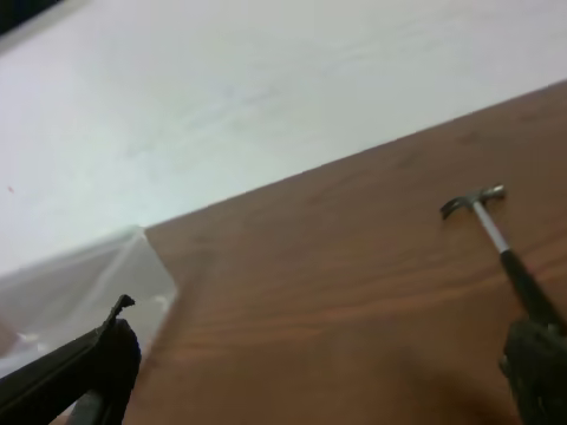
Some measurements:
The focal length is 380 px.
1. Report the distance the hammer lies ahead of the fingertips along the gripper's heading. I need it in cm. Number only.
13.3
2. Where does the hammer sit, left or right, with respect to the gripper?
right
